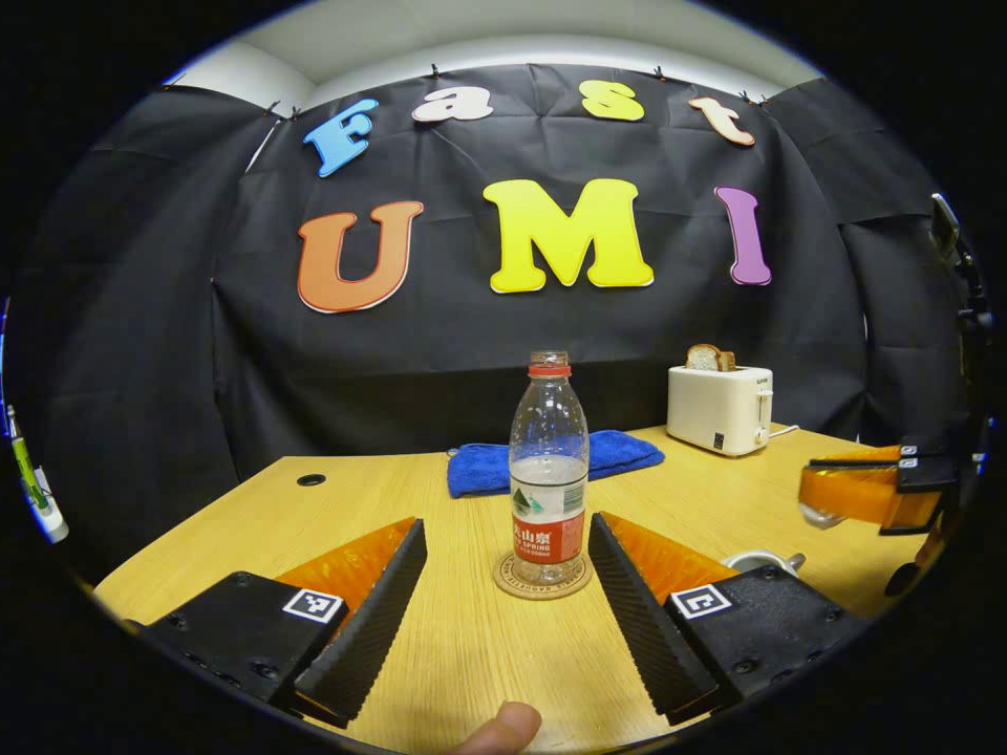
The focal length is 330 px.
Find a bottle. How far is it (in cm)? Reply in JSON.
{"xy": [549, 433], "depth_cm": 21.9}
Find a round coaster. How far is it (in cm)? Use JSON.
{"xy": [526, 590], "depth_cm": 22.4}
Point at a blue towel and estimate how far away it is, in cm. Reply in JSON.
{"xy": [619, 452], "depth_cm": 50.6}
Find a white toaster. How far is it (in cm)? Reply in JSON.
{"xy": [721, 402], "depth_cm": 47.0}
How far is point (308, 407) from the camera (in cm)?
60.0
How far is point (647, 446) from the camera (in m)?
0.51
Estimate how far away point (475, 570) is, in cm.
26.0
